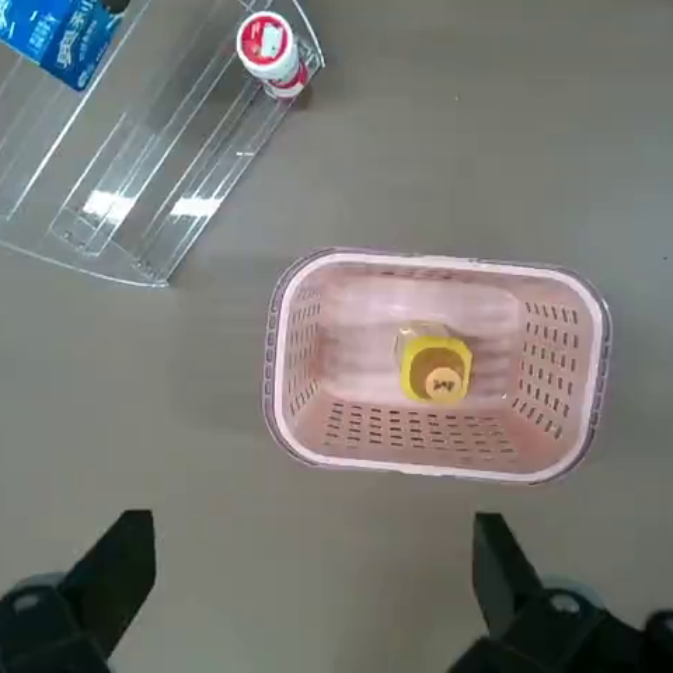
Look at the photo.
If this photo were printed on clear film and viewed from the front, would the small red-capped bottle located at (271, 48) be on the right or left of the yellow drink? left
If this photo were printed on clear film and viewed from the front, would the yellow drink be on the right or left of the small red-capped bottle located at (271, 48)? right
